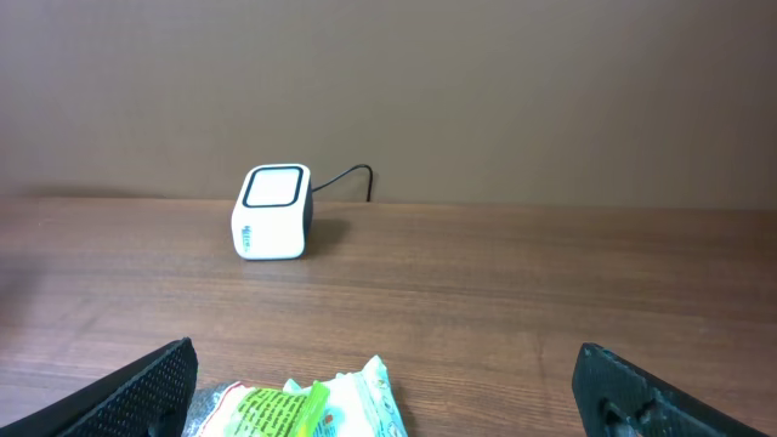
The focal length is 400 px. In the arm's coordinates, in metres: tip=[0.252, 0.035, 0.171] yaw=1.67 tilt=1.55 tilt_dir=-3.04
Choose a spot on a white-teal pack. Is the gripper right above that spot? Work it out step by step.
White-teal pack: pixel (359, 410)
Where the gripper would land: below the image
Error right in the image ≈ -0.023 m
Error up in the image ≈ 0.105 m
Image right, in the arm's axes = (cos(yaw), sin(yaw)) = (cos(1.67), sin(1.67)) = (-0.099, 0.995)
Image up, in the arm's axes = (-sin(yaw), cos(yaw)) = (-0.995, -0.099)
Move = error right · image right + error up · image up = -0.023 · (-0.099, 0.995) + 0.105 · (-0.995, -0.099) = (-0.102, -0.033) m
Target = tip + move = (0.252, 0.035) + (-0.102, -0.033) = (0.150, 0.002) m
Distance to move = √((-0.102)² + (-0.033)²) = 0.107 m
Lined up (within 0.02 m)? 0.107 ≥ 0.02, so no
